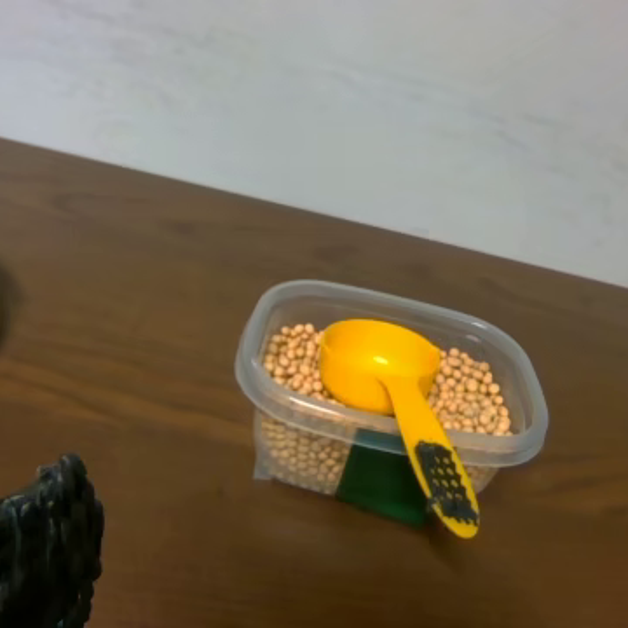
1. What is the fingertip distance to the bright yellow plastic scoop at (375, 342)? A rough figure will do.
0.23 meters
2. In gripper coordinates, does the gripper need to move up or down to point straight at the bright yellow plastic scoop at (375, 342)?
down
